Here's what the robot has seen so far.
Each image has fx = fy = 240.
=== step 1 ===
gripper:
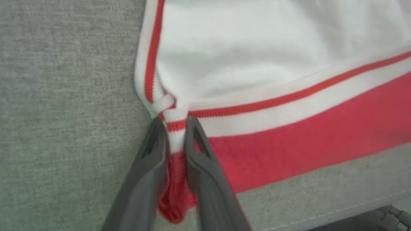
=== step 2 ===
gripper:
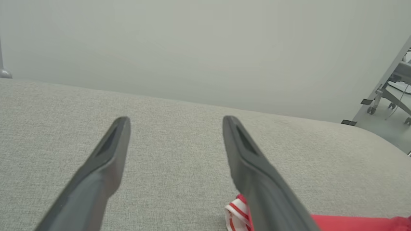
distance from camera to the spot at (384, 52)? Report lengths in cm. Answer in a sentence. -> In camera coordinates, the spot at (384, 52) has a depth of 81.1 cm.
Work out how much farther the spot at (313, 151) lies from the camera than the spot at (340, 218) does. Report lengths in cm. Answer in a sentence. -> Along the depth axis, the spot at (313, 151) lies beyond the spot at (340, 218) by 14.5 cm.
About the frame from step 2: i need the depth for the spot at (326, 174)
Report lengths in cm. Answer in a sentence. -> The camera depth at the spot at (326, 174) is 41.7 cm.
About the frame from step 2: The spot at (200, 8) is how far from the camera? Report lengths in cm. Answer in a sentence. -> Along the camera's viewing axis, the spot at (200, 8) is 62.5 cm out.
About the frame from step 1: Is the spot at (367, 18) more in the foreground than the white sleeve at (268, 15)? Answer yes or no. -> No.
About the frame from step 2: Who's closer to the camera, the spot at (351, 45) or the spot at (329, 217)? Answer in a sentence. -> Of the spot at (351, 45) and the spot at (329, 217), the one in front from the camera's view is the spot at (329, 217).
